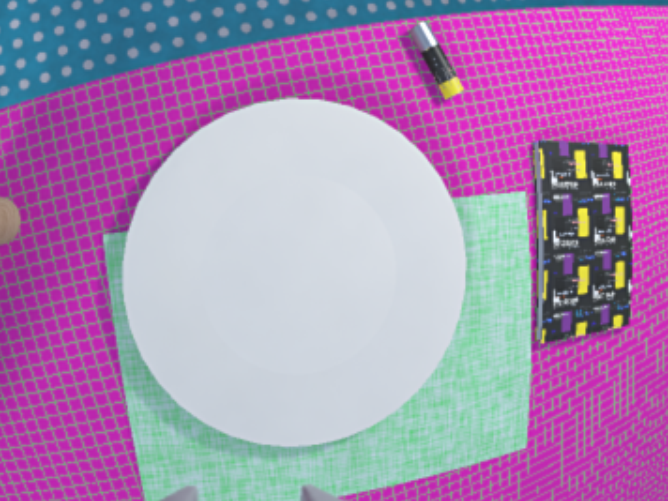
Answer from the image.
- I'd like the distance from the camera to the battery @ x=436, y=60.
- About 39.5cm
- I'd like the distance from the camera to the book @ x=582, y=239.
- About 45.1cm
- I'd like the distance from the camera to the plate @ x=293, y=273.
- About 38.6cm
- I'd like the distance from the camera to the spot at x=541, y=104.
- About 44.4cm
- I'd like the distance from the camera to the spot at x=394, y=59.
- About 40.3cm
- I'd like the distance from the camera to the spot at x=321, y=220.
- About 38.9cm
